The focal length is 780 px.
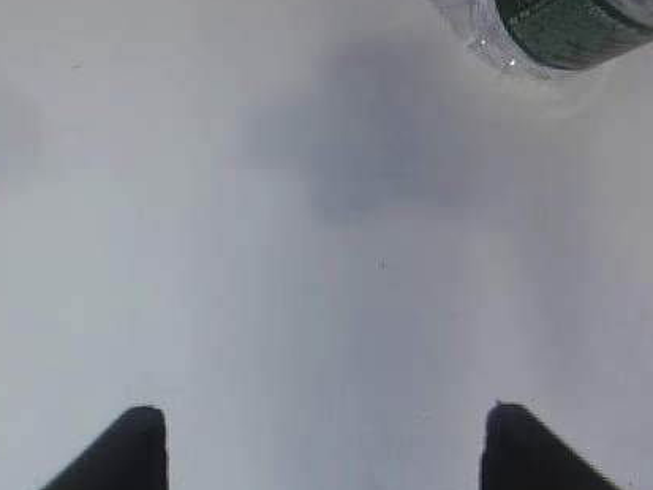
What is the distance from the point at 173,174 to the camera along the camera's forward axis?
0.954 feet

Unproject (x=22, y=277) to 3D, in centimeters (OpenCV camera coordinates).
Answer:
(-10.9, 1.2, 27.8)

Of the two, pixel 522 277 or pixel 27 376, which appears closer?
pixel 27 376

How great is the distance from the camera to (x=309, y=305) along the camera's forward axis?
30.1cm

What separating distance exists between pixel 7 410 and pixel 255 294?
98 millimetres

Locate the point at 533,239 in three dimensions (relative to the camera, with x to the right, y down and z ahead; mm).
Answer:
(85, -2, 323)

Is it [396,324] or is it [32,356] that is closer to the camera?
[32,356]

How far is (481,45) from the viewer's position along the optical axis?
0.315m

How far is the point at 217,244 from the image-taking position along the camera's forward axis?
294 millimetres

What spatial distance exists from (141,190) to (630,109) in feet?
0.674

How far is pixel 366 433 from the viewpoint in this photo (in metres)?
0.306

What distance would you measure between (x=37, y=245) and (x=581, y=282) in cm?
21.7

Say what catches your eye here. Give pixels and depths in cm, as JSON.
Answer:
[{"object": "white table", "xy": [122, 141], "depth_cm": 28.7}]

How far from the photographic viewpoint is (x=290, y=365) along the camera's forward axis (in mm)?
299

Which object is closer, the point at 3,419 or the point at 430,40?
the point at 3,419

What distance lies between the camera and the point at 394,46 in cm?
31.1

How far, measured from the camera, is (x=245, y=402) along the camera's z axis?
0.295m

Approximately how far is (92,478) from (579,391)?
272mm
